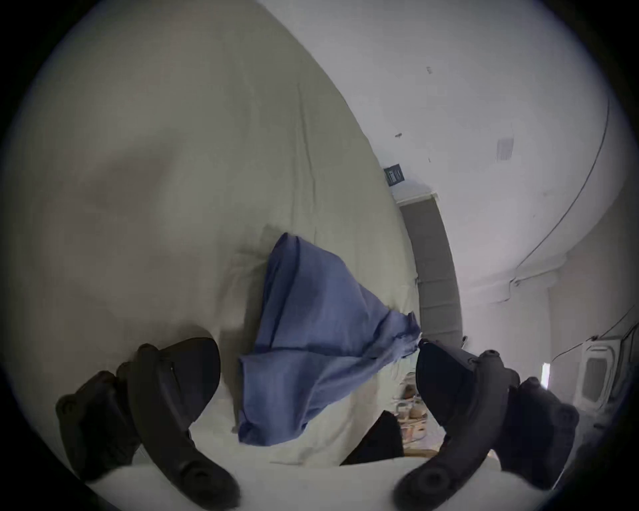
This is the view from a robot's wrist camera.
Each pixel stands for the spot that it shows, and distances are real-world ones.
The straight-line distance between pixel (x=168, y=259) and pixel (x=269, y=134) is 14.8 centimetres.
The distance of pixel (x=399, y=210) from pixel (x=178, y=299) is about 141.3 centimetres.
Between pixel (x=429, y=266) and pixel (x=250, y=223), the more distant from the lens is pixel (x=429, y=266).
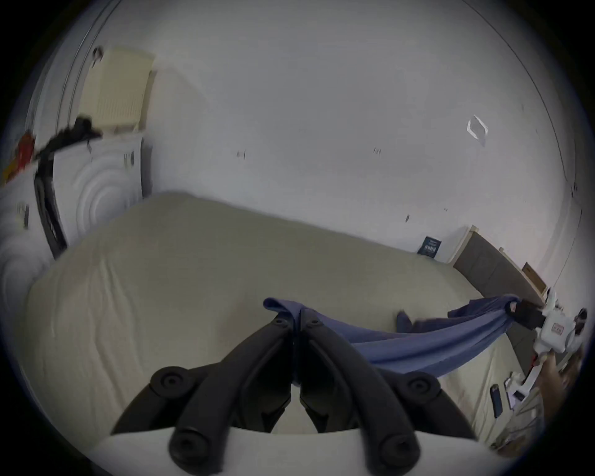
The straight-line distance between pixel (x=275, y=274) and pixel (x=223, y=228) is 29.1 centimetres.
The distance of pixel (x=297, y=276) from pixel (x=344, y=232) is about 52.5 centimetres.
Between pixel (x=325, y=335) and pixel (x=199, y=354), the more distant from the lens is pixel (x=199, y=354).
